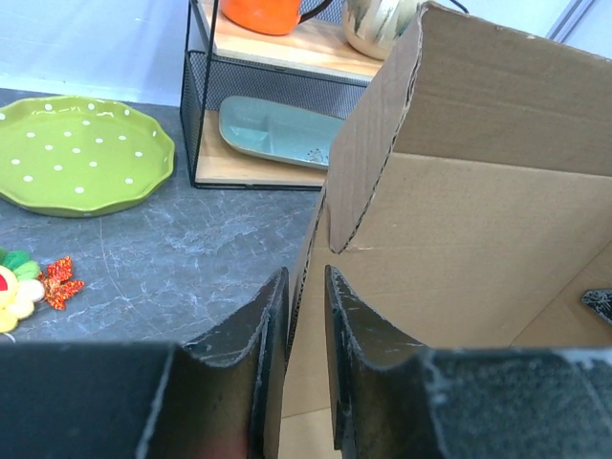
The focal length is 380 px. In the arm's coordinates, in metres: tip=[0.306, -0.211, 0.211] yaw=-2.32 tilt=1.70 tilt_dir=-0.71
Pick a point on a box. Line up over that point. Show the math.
Box: at (464, 212)
Going straight down, the gripper lands at: (224, 445)
Error right in the image ≈ 0.080 m
Error up in the image ≈ 0.049 m
Image right, in the arm's axes = (cos(yaw), sin(yaw)) = (cos(-2.32), sin(-2.32)) = (-0.681, -0.732)
Image up, in the arm's axes = (-sin(yaw), cos(yaw)) = (0.732, -0.681)
Move = error right × image right + error up × image up = 0.080 × (-0.681, -0.732) + 0.049 × (0.732, -0.681) = (-0.019, -0.092) m
Target = tip + move = (0.306, -0.211) + (-0.019, -0.092) = (0.287, -0.303) m
Distance to move = √((-0.019)² + (-0.092)²) = 0.094 m
Lined up already (within 0.02 m)? 0.094 ≥ 0.02, so no
